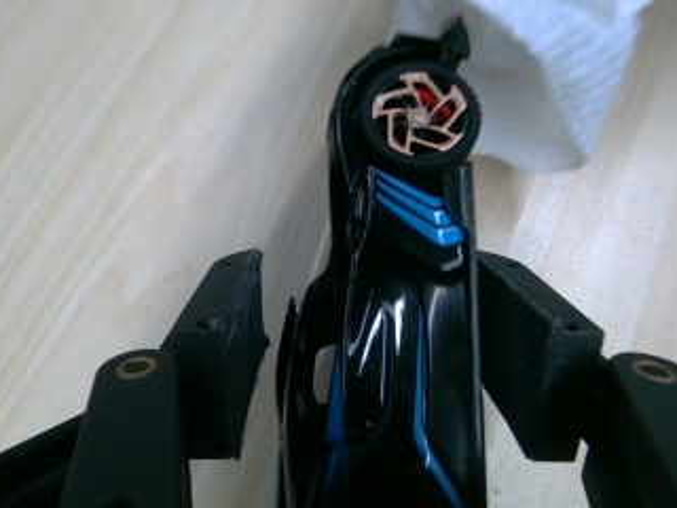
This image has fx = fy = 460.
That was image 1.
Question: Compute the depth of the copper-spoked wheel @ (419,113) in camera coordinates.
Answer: 86 millimeters

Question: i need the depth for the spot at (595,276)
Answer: 139 millimeters

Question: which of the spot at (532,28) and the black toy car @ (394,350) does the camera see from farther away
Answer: the spot at (532,28)

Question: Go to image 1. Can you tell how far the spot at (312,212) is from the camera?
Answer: 148 millimeters

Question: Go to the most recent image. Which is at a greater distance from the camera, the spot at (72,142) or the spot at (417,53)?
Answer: the spot at (72,142)

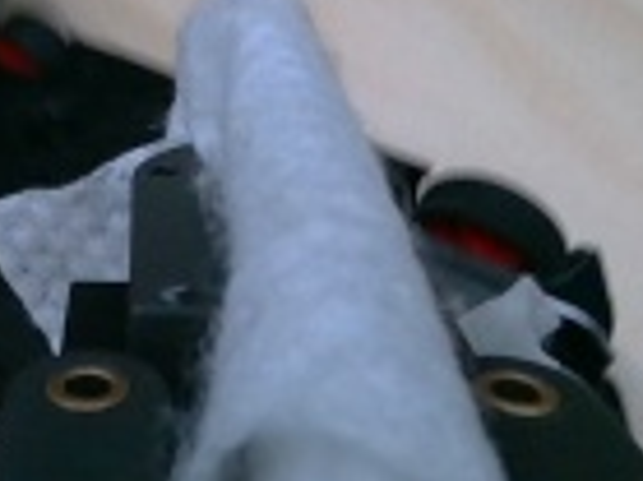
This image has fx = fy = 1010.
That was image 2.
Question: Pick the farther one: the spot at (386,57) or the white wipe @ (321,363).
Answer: the spot at (386,57)

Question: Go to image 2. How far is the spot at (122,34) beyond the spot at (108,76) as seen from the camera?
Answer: 35 millimeters

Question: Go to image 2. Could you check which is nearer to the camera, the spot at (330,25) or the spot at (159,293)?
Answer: the spot at (159,293)

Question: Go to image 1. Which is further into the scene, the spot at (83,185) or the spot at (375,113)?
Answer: the spot at (83,185)

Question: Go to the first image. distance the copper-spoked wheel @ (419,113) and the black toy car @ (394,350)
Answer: 44 millimeters

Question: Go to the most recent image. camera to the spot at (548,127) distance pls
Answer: 195 millimeters

